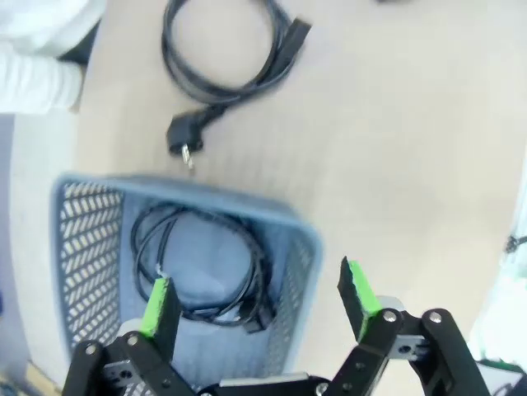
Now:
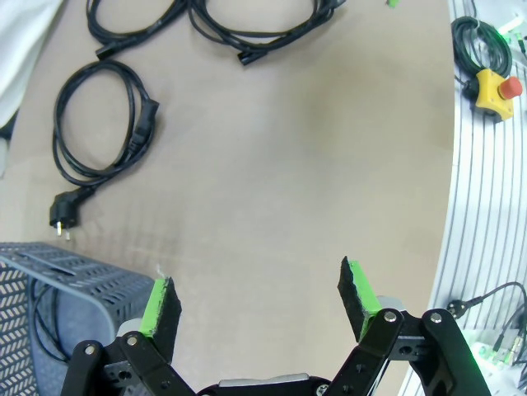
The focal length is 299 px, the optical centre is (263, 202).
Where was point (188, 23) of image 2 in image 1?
out of view
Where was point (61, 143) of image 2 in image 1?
[175, 56]
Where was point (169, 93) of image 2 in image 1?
[310, 16]
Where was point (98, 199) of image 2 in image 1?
[227, 121]
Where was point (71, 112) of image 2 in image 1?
[183, 25]
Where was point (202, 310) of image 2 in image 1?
[342, 236]
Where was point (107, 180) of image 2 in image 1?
[241, 99]
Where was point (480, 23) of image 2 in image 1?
out of view
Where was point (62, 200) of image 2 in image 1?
[183, 121]
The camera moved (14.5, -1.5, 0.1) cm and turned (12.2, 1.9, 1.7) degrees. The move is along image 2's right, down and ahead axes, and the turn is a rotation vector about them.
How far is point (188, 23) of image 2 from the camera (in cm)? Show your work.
In image 1: out of view, so can't triangulate
Depth ≈ 32.1 cm
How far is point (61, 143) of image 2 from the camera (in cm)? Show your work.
In image 1: (175, 56)
Lens distortion: too large to triangulate
Depth ≈ 30.4 cm
